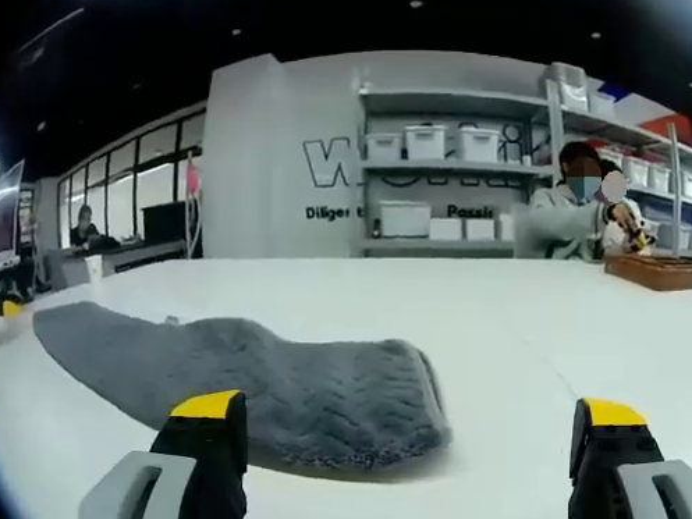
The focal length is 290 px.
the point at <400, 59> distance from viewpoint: 236.9 cm
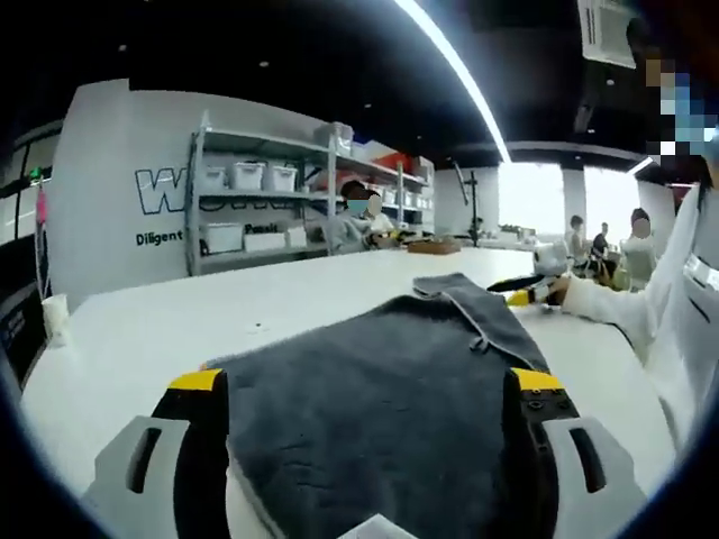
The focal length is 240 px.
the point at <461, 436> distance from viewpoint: 13.8 cm
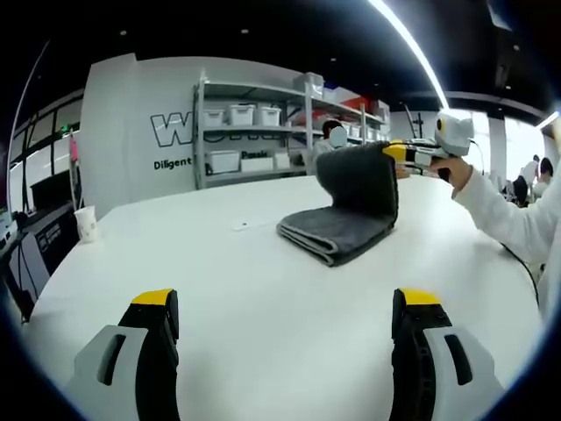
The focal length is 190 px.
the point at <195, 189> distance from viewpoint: 236.1 cm
